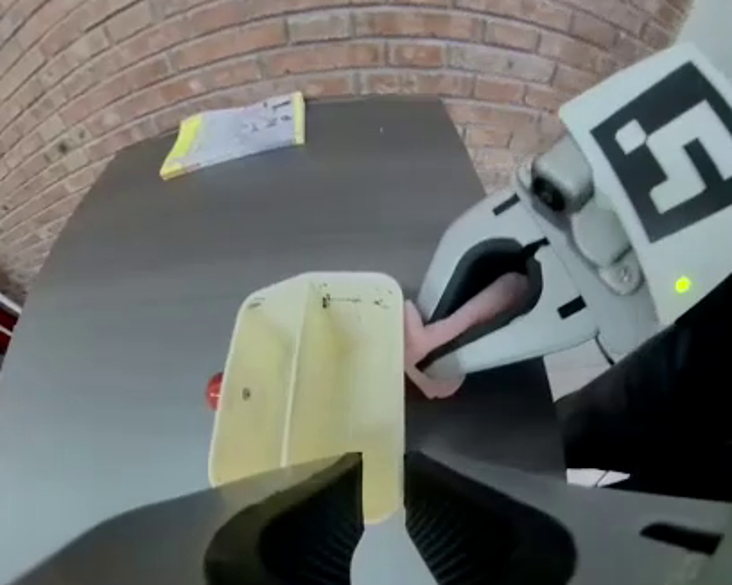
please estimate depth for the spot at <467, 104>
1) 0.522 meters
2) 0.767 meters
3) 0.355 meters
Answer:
1)
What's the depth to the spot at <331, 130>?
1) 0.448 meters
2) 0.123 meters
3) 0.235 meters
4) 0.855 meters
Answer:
1)
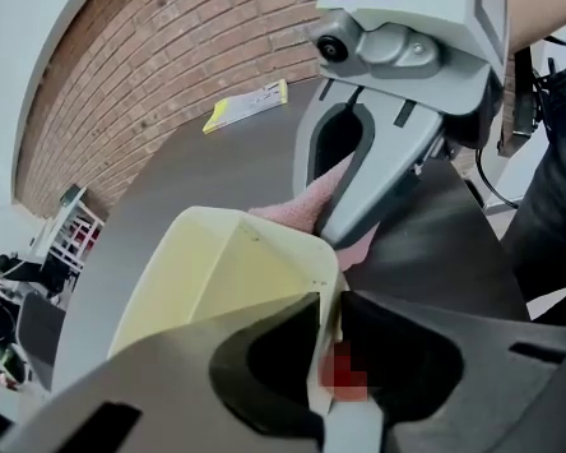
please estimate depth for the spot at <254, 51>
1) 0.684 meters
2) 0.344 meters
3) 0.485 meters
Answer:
3)
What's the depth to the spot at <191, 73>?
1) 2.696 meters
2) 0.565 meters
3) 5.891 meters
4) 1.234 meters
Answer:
2)
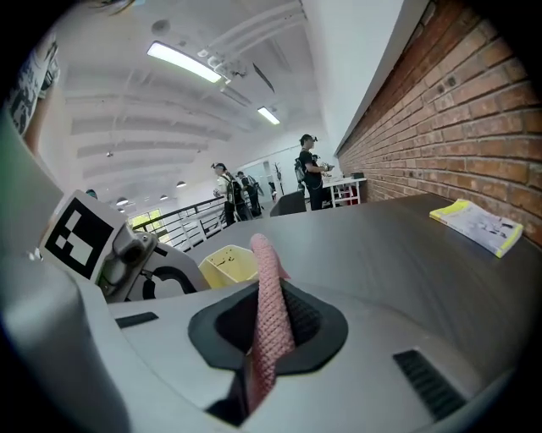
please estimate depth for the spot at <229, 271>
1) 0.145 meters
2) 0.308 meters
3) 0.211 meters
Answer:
3)
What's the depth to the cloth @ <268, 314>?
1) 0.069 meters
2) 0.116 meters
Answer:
1)
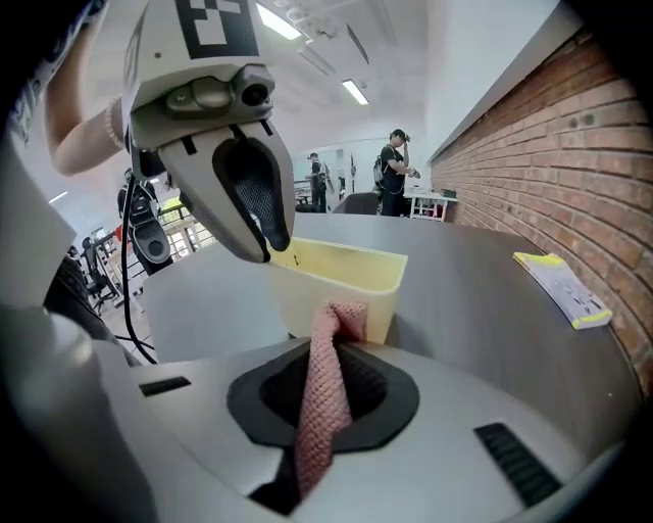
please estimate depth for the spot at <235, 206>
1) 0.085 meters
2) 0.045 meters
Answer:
1)
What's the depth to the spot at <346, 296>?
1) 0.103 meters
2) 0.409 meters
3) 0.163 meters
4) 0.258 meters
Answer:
1)
